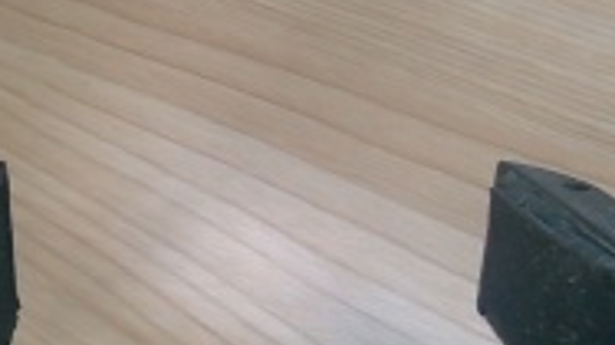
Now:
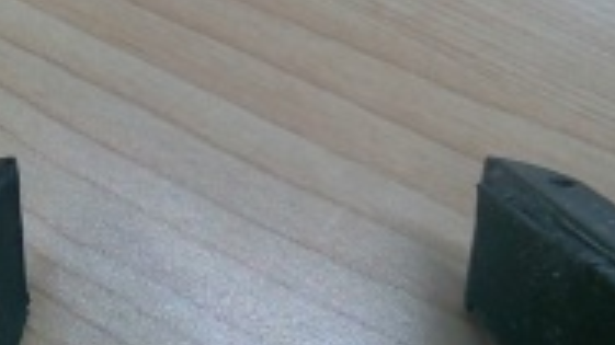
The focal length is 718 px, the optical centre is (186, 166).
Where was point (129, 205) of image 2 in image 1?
[369, 318]
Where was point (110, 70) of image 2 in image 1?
[346, 201]
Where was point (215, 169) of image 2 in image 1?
[442, 286]
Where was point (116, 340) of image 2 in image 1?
out of view
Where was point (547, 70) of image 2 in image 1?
out of view
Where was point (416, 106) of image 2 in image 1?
out of view
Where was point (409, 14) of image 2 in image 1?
out of view
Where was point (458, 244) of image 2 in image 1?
out of view
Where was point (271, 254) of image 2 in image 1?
out of view
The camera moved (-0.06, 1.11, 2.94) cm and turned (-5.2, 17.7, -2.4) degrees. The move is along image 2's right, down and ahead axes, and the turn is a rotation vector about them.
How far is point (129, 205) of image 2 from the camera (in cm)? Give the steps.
In image 1: (369, 318)
Lens distortion: small
Without the rotation = (369, 318) rotated by (5.2, -17.7, 2.4) degrees = (137, 250)
Shift in y = 250 - 205 = 45 px
Pixels from centre = 250 - 166 = 84 px
Depth = (focal length * move down - pixels from centre * move ahead) / shift = (718 * 1.11 - 84 * 2.94) / 45 = (796.98 - 246.96) / 45 = 550.02 / 45 = 12.2 cm
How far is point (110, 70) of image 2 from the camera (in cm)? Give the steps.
In image 1: (346, 201)
Lens distortion: small
Without the rotation = (346, 201) rotated by (5.2, -17.7, 2.4) degrees = (121, 137)
Shift in y = 137 - 70 = 67 px
Pixels from centre = 137 - 166 = -29 px
Depth = (focal length * move down - pixels from centre * move ahead) / shift = (718 * 1.11 - (-29) * 2.94) / 67 = (796.98 - (-85.26)) / 67 = 882.24 / 67 = 13.2 cm
